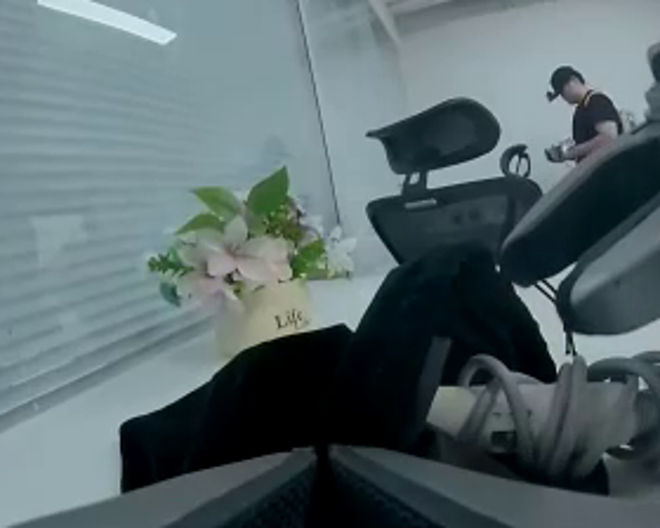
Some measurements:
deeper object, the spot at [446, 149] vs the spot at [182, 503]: the spot at [446, 149]
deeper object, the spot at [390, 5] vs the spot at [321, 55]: the spot at [390, 5]
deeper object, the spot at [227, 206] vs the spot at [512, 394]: the spot at [227, 206]
